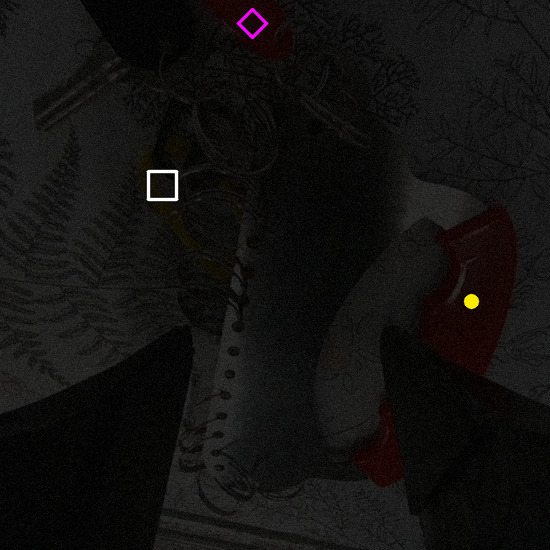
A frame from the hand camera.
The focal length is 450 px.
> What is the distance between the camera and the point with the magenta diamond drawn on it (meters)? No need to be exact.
approx. 0.10 m
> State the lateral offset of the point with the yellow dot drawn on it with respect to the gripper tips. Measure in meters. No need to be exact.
right: 0.06 m
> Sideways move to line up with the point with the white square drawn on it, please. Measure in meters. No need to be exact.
left: 0.04 m
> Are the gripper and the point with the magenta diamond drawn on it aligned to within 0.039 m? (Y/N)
N
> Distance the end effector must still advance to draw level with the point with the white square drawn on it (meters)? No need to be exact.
approx. 0.02 m
